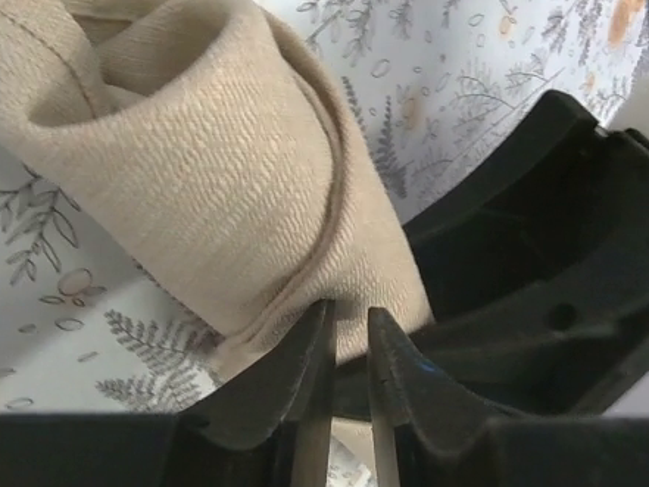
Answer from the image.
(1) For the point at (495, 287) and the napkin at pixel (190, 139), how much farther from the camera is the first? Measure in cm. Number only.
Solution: 10
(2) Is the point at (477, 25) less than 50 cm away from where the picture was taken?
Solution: Yes.
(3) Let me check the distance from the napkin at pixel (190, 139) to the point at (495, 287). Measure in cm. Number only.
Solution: 14
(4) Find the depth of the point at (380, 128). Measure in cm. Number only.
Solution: 22
